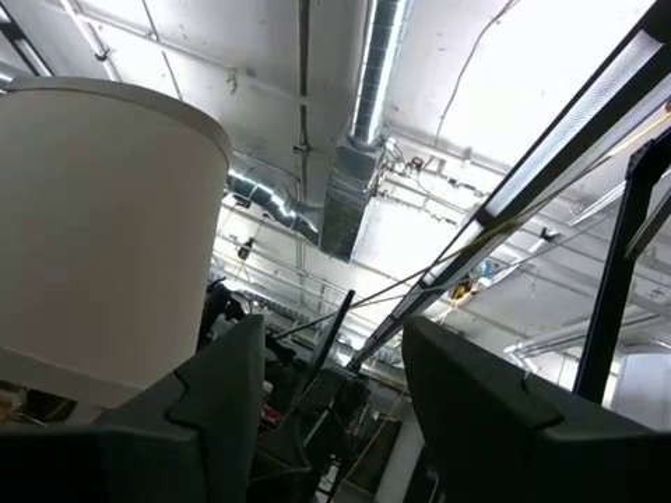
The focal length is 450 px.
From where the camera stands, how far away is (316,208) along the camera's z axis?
3.880m

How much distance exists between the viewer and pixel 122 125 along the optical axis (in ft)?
0.944

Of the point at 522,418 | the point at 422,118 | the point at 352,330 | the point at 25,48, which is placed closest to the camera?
the point at 522,418

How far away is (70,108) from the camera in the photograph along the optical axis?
280mm

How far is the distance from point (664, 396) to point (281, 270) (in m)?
3.327

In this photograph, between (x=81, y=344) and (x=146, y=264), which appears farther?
(x=146, y=264)

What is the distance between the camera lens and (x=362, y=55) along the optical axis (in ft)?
6.731

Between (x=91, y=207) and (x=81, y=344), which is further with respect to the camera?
(x=91, y=207)

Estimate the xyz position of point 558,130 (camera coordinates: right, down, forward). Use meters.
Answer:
(0.772, -0.421, 1.645)

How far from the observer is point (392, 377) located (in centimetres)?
428.2

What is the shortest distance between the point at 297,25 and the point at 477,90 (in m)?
0.984

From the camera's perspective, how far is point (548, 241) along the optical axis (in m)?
3.000

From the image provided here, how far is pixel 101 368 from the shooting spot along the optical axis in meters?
0.233

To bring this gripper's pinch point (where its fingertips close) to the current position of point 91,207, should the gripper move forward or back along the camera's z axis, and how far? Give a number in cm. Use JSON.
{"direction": "forward", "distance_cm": 14.8}

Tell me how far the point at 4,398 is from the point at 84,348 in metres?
0.134

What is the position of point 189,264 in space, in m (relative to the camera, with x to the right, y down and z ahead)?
(-0.106, 0.010, 0.318)

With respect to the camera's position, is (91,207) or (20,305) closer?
(20,305)

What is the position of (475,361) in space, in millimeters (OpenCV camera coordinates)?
(24, 19, 81)

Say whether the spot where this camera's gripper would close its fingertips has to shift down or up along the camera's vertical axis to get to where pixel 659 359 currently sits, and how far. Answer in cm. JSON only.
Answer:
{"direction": "down", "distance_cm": 73.1}

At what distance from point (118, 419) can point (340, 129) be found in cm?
301.6

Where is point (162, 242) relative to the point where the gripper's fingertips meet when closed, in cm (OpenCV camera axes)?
(-11.5, -2.6, 18.1)

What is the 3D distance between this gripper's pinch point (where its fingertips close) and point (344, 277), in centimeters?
462.5

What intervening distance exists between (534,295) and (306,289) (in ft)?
7.391

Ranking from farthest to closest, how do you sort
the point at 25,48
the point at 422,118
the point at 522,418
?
the point at 25,48 → the point at 422,118 → the point at 522,418

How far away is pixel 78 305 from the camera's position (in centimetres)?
23.2

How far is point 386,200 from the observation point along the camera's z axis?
11.125ft

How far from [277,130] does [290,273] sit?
198.9 cm
